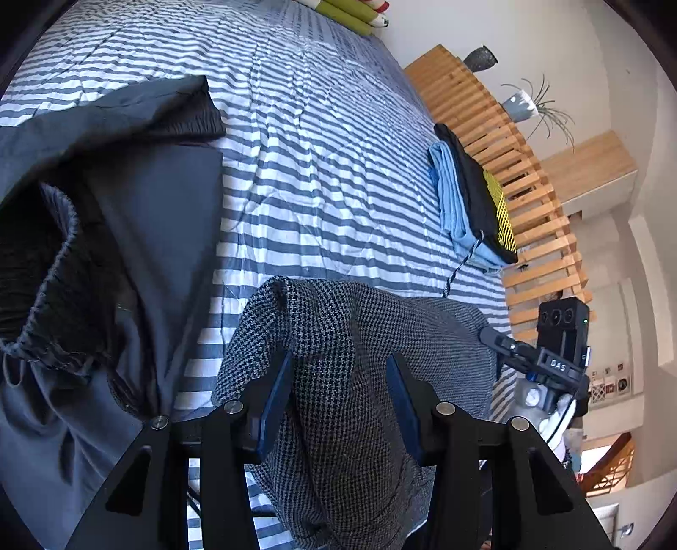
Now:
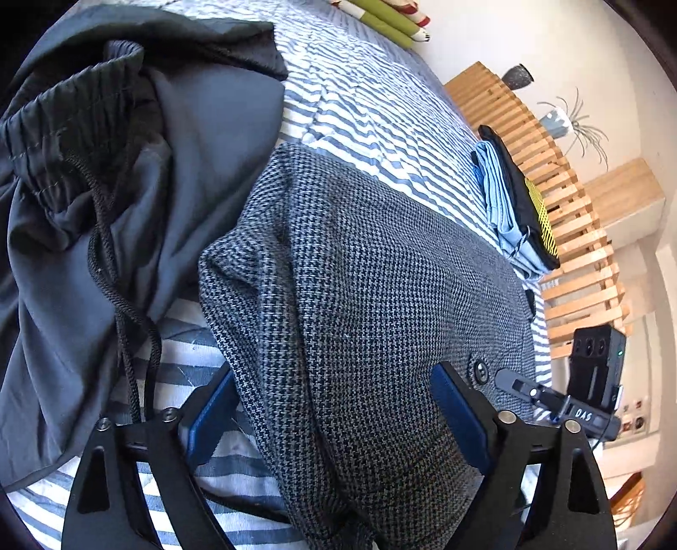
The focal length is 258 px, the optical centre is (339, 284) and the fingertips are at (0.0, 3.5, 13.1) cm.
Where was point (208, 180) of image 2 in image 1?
[171, 305]
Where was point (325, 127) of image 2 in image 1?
[266, 186]
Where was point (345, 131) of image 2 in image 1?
[287, 184]
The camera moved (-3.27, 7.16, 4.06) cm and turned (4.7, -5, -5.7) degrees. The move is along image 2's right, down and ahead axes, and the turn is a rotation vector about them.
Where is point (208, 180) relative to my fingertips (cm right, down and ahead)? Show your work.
Same point in image 1: (171, 305)
Lens distortion: too large to triangulate
Depth by eye: about 11.2 cm
Right of the camera: about -6.7 cm
Down from the camera: about -5.3 cm
From the fingertips = (right, down, depth) - fingertips = (-6.7, -5.3, 11.2) - (0.0, 3.5, 13.1) = (-6.7, -8.8, -1.9) cm
Is that point where the fingertips would close? no
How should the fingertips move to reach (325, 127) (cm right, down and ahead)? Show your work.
Same point in image 1: (266, 186)
Lens distortion: too large to triangulate
Depth by eye: about 23.8 cm
Right of the camera: about -1.5 cm
Down from the camera: about -16.7 cm
From the fingertips = (right, down, depth) - fingertips = (-1.5, -16.7, 23.8) - (0.0, 3.5, 13.1) = (-1.5, -20.2, 10.7) cm
Is that point where the fingertips would close? no
